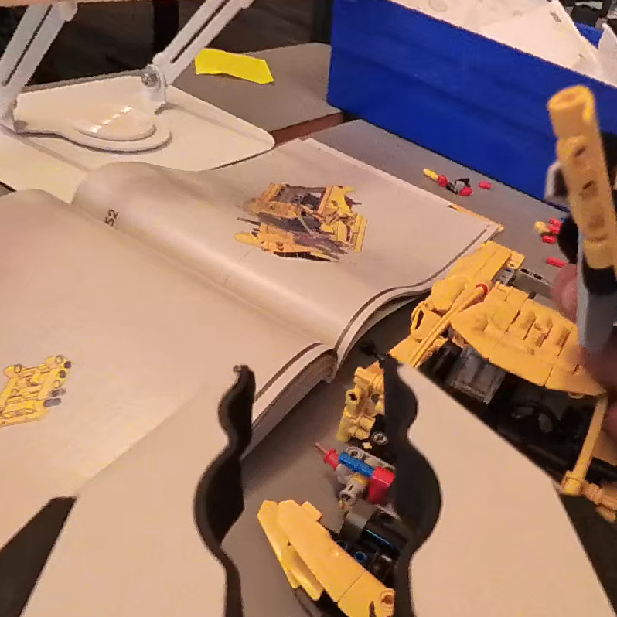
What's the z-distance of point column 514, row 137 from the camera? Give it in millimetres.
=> 565 millimetres.
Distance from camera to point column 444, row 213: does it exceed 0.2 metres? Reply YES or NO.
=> YES.
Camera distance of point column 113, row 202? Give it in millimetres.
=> 379 millimetres.
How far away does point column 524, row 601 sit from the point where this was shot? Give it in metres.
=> 0.070 metres.
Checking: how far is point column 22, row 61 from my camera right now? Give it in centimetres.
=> 43.0 centimetres.
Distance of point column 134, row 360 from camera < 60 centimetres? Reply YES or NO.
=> YES.
